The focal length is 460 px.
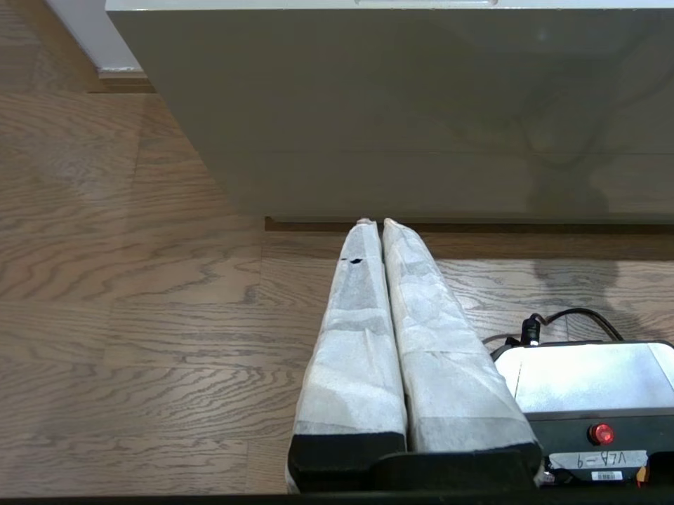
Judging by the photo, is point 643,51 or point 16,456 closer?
point 643,51

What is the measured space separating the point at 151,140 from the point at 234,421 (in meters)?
0.672

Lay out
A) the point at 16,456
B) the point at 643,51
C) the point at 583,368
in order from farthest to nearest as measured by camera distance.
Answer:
1. the point at 16,456
2. the point at 583,368
3. the point at 643,51

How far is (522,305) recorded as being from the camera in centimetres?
94.1

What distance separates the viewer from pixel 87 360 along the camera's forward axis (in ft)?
3.091

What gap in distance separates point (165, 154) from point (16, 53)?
20.43 inches

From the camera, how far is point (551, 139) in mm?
607

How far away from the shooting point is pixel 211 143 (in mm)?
644

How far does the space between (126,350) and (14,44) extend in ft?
2.885

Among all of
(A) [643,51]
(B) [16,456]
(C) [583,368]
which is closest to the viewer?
(A) [643,51]

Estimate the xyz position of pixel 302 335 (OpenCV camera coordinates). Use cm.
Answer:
(-6.9, 17.2, 94.1)

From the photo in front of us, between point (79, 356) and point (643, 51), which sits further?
point (79, 356)

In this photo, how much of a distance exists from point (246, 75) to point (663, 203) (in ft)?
2.468

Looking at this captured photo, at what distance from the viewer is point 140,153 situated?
1.079 m

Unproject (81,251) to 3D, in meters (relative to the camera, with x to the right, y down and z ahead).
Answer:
(-0.563, -0.002, 1.009)

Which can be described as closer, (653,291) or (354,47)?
(354,47)

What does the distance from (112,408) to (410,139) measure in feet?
2.559

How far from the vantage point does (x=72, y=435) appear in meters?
0.906

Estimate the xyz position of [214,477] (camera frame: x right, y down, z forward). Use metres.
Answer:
(-0.235, 0.436, 0.873)

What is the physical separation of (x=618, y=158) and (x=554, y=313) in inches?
15.08

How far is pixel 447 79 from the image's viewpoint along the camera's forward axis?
512 millimetres

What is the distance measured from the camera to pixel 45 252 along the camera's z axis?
3.318ft

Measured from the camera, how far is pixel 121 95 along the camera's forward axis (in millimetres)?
1129
